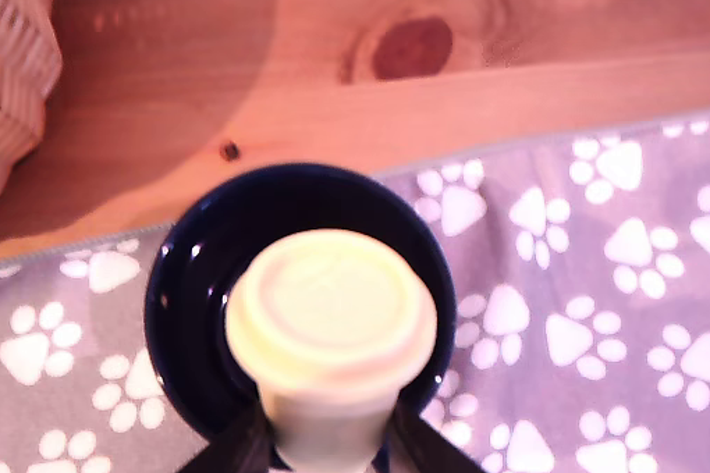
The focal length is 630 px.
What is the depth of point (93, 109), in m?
0.277
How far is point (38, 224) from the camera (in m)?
0.265
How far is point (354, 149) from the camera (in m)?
0.273
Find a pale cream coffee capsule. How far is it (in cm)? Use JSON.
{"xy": [329, 312], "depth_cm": 9.7}
